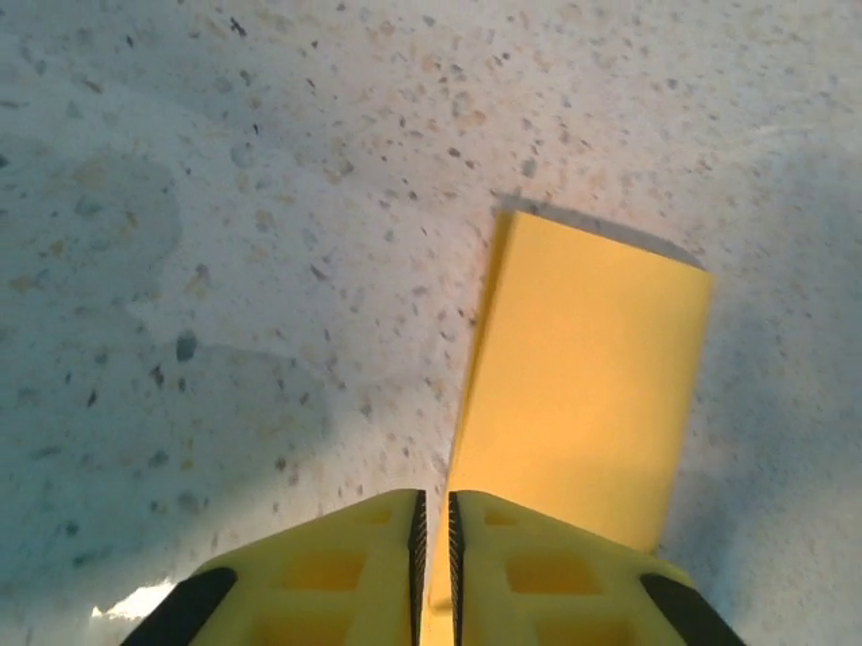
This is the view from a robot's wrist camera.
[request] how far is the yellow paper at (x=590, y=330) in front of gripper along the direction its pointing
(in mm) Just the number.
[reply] 52
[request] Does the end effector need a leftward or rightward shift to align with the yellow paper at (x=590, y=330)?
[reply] right
